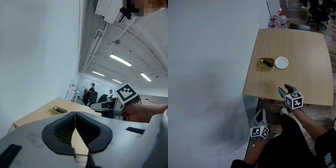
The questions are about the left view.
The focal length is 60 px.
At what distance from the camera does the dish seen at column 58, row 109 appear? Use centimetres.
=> about 55.7 centimetres
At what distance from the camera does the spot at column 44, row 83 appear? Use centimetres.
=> about 47.0 centimetres
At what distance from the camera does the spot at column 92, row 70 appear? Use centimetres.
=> about 486.8 centimetres
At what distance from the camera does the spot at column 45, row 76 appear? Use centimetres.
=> about 44.2 centimetres
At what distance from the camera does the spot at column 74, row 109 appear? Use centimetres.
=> about 81.8 centimetres
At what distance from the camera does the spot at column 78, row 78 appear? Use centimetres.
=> about 473.2 centimetres
